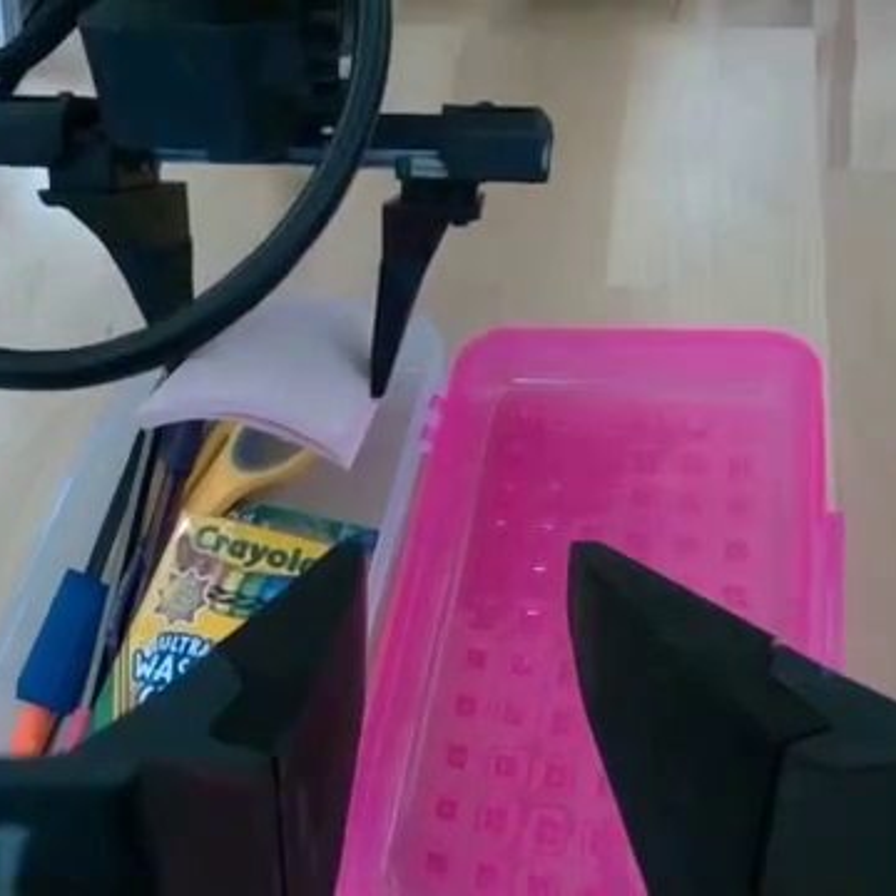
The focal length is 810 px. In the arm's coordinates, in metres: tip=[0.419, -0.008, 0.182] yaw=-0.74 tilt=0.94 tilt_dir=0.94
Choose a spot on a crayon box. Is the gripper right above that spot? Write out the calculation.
Crayon box: at (222, 598)
Where the gripper would land: (521, 803)
Offset right in the picture ≈ -0.098 m
Offset up in the picture ≈ 0.063 m
Picture right, in the arm's axes = (cos(yaw), sin(yaw)) = (cos(-0.74), sin(-0.74)) = (0.738, -0.674)
Picture up, in the arm's axes = (-sin(yaw), cos(yaw)) = (0.674, 0.738)
Move = offset right · picture right + offset up · picture up = -0.098 · (0.738, -0.674) + 0.063 · (0.674, 0.738) = (-0.030, 0.113) m
Goal = tip + move = (0.419, -0.008) + (-0.030, 0.113) = (0.389, 0.105) m
Distance to move = √((-0.030)² + 0.113²) = 0.117 m
Lined up (within 0.02 m)? 0.117 ≥ 0.02, so no
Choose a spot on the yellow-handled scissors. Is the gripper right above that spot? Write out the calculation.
Yellow-handled scissors: at (265, 459)
Where the gripper would land: (521, 803)
Offset right in the picture ≈ -0.097 m
Offset up in the picture ≈ 0.134 m
Picture right, in the arm's axes = (cos(yaw), sin(yaw)) = (cos(-0.74), sin(-0.74)) = (0.738, -0.674)
Picture up, in the arm's axes = (-sin(yaw), cos(yaw)) = (0.674, 0.738)
Move = offset right · picture right + offset up · picture up = -0.097 · (0.738, -0.674) + 0.134 · (0.674, 0.738) = (0.019, 0.164) m
Goal = tip + move = (0.419, -0.008) + (0.019, 0.164) = (0.438, 0.156) m
Distance to move = √(0.019² + 0.164²) = 0.165 m
Lined up (within 0.02 m)? 0.165 ≥ 0.02, so no
